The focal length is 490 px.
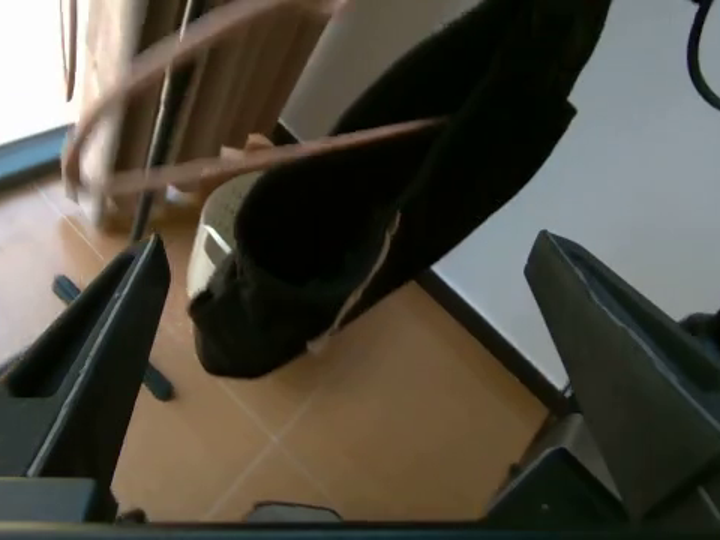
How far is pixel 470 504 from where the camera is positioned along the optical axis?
135.8cm

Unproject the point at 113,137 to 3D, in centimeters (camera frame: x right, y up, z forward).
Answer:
(-55.8, 30.0, 105.0)

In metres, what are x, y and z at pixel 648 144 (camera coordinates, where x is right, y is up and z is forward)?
(0.673, 0.295, 1.208)

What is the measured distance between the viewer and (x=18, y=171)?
1.243 meters

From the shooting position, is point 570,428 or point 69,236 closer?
point 570,428

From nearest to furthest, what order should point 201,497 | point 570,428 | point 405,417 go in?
point 570,428 < point 201,497 < point 405,417

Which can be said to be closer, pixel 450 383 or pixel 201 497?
pixel 201 497

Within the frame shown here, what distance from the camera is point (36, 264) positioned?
1.161 metres

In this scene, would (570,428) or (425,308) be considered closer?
(570,428)

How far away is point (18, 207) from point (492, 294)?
55.94 inches

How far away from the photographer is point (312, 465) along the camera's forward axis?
1212 mm

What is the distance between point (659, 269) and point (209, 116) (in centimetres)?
125.2

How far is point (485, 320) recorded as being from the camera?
1.676 m

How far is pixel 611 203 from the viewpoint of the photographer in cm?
131.3

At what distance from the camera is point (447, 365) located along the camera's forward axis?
1.627 metres

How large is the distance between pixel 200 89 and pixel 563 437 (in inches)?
43.00

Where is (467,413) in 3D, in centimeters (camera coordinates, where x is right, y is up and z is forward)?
(32.6, -44.5, 154.7)

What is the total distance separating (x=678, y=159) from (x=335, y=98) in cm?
97.2

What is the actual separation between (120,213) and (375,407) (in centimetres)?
91.7

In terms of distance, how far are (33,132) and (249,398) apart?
0.990 meters

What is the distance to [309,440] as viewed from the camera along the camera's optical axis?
4.088 ft

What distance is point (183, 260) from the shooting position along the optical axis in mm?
1359

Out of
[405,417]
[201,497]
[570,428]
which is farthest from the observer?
[405,417]
